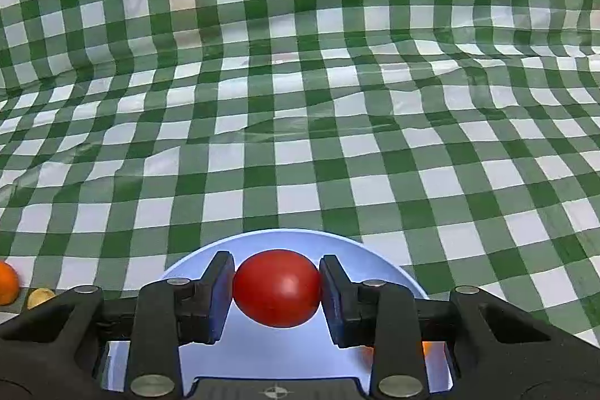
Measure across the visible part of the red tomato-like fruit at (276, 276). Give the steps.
True size ≈ 2.6 cm
Edges: (276, 249), (276, 327)
Size in the image = 327 - 249 = 78 px
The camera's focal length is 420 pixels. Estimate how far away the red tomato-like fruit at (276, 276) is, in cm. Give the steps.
Depth = focal length * true size / size in the image = 420 * 2.6 / 78 = 14.0 cm
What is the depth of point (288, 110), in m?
0.438
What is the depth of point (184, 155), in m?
0.399
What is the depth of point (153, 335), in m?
0.072
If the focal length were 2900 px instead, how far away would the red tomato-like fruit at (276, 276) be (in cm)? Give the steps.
Depth = focal length * true size / size in the image = 2900 * 2.6 / 78 = 96.7 cm
